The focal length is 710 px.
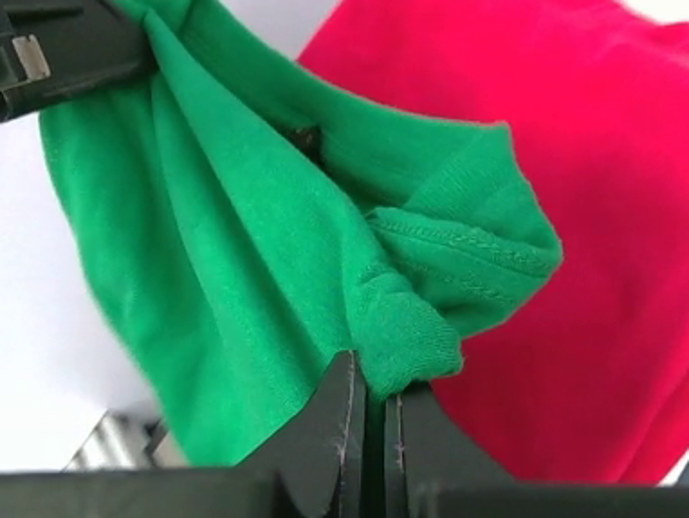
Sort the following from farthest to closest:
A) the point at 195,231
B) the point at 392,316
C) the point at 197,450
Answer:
the point at 197,450 → the point at 195,231 → the point at 392,316

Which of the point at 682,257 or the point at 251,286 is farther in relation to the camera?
the point at 682,257

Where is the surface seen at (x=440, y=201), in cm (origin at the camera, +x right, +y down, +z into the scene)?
(2.1, -1.3, 15.6)

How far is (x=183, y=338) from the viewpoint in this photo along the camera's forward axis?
229 millimetres

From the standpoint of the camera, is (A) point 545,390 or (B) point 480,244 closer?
(B) point 480,244

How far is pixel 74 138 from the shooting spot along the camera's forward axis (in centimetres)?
22.7

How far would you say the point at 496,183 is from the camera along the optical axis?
15.6 cm

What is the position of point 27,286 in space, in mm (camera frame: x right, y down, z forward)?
(-207, 18, 475)

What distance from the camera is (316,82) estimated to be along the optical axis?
8.90 inches

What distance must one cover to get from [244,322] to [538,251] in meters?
0.069

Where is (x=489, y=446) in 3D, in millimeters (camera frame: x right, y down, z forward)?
(49, 64, 235)

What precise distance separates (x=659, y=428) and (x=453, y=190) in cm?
11.6

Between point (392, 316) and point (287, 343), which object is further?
point (287, 343)

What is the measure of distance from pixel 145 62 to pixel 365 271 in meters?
0.137

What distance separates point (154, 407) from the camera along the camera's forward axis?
0.599 m

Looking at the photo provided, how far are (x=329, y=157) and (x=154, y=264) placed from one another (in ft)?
0.215

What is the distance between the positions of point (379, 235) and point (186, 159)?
0.082 m

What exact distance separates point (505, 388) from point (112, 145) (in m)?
0.151

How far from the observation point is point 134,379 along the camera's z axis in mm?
573

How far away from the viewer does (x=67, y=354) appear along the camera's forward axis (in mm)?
523

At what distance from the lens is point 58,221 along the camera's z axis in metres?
0.460

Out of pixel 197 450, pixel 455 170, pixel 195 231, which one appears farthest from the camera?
pixel 197 450

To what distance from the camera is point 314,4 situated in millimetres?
467
